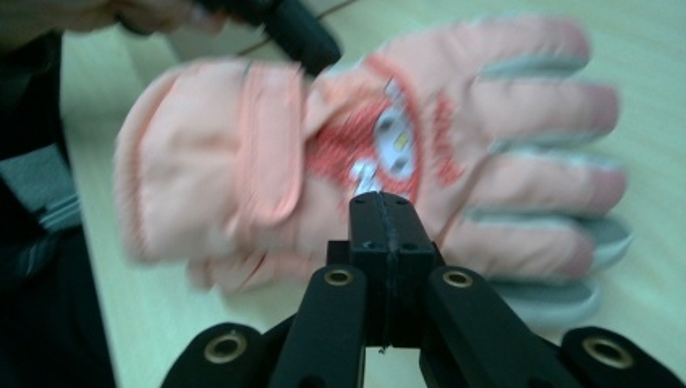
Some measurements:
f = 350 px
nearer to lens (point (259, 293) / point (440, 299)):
point (440, 299)
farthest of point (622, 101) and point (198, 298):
point (622, 101)
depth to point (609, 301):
161 mm
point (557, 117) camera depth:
129 mm
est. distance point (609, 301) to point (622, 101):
140 mm
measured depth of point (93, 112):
311 mm
